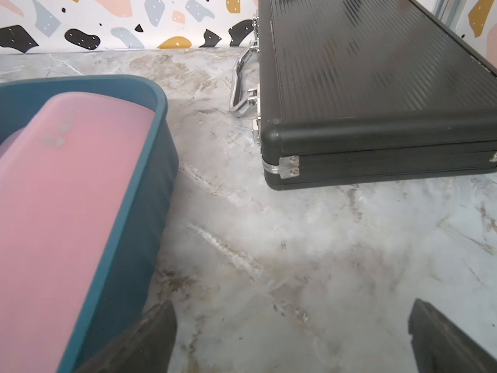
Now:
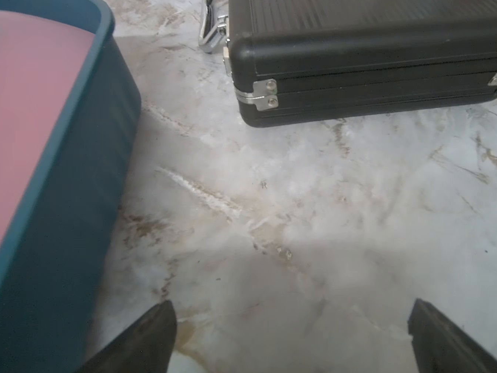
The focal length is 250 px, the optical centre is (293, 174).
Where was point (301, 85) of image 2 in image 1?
[321, 160]
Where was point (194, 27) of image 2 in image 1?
[224, 92]
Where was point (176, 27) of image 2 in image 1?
[209, 92]
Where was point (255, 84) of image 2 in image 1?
[280, 159]
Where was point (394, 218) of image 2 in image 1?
[404, 285]
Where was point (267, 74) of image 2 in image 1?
[291, 152]
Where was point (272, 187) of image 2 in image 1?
[291, 249]
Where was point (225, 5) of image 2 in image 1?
[252, 73]
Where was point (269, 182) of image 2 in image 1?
[288, 243]
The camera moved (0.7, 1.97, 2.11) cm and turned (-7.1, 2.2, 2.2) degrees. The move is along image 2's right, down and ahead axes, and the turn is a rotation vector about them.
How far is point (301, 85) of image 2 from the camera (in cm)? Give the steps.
Same point in image 1: (321, 160)
Lens distortion: small, but non-square pixels can throw off triangulation
Estimated depth ~ 15.7 cm
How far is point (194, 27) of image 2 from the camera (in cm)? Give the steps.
Same point in image 1: (224, 92)
Lens distortion: small, but non-square pixels can throw off triangulation
Estimated depth ~ 26.1 cm
